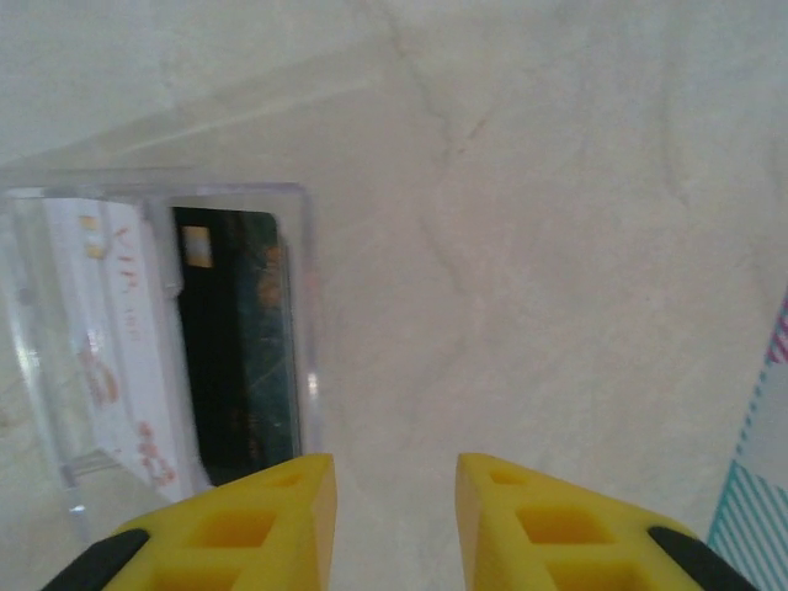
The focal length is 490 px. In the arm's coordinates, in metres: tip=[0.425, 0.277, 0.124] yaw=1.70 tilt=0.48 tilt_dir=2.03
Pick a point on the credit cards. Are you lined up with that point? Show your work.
Credit cards: pixel (228, 345)
Where the gripper would land: (271, 314)
Gap right in the image ≈ -0.022 m
Gap up in the image ≈ 0.011 m, ignoring height (the point only appears below the landing spot because of the viewpoint)
Image right, in the arm's axes = (cos(yaw), sin(yaw)) = (cos(1.70), sin(1.70)) = (-0.129, 0.992)
Image up, in the arm's axes = (-sin(yaw), cos(yaw)) = (-0.992, -0.129)
Move = gap right * image right + gap up * image up = -0.022 * (-0.129, 0.992) + 0.011 * (-0.992, -0.129) = (-0.008, -0.023) m
Target = tip + move = (0.425, 0.277) + (-0.008, -0.023) = (0.417, 0.254) m
Distance to move = sqrt((-0.008)^2 + (-0.023)^2) = 0.024 m
Lined up (within 0.02 m)? 0.024 >= 0.02, so no
